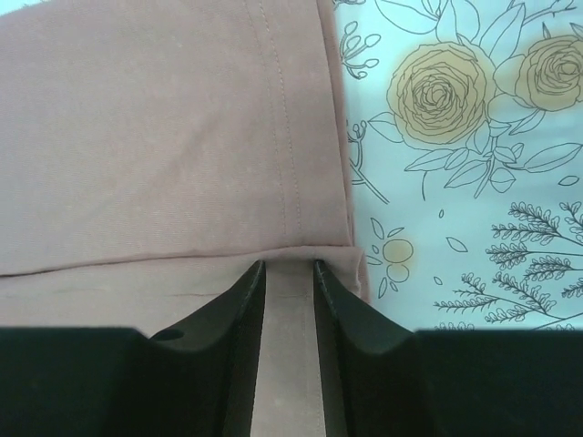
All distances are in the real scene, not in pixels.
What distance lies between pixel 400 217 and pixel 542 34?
0.271ft

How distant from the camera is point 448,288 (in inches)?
6.05

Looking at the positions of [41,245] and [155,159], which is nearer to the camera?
[155,159]

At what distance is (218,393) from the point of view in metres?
0.061

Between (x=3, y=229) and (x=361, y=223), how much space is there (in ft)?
0.626

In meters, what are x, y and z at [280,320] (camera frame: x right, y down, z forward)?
(-0.006, 0.047, 0.172)

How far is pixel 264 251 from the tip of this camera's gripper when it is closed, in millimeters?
21

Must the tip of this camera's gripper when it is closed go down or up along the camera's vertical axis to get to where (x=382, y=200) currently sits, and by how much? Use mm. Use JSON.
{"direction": "up", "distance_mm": 28}

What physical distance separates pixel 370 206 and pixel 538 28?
87 millimetres

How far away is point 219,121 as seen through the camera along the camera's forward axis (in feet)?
0.514

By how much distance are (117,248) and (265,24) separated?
127mm

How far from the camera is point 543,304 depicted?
5.80 inches

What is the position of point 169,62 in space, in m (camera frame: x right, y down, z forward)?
(-0.053, -0.070, 0.156)

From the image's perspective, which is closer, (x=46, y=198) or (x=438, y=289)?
(x=438, y=289)

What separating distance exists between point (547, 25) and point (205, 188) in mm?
147

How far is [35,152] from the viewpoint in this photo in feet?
0.582

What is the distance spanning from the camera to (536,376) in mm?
31

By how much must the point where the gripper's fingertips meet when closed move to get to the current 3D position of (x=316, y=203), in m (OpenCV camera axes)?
(0.012, -0.027, 0.007)

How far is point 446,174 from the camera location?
0.472 ft

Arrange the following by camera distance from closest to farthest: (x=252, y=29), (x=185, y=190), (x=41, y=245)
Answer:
(x=252, y=29) → (x=185, y=190) → (x=41, y=245)

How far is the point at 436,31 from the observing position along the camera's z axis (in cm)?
13.4

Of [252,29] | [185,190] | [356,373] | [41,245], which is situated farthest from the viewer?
[41,245]

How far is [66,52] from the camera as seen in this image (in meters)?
0.164

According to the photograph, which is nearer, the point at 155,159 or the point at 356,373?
the point at 356,373

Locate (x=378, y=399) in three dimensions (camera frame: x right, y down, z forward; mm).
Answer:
(13, 26, 52)

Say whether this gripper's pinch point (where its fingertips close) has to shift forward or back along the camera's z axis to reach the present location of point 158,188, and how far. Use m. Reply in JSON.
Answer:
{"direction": "forward", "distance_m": 0.019}

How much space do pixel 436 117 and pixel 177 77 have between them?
0.364ft
